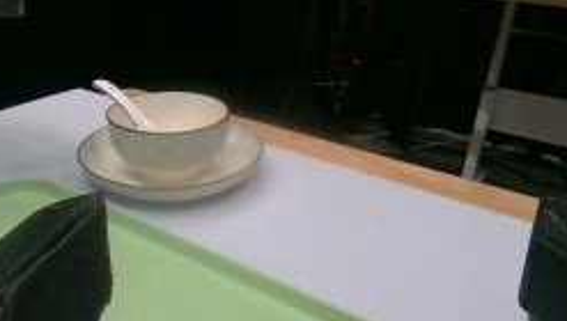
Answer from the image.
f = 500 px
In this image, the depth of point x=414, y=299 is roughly 13.9 inches.
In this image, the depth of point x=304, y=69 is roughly 78.4 inches.
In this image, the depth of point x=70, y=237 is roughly 3.0 inches.
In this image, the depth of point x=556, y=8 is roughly 69.9 inches.
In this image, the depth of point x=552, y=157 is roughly 82.9 inches.
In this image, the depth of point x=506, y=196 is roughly 21.5 inches.
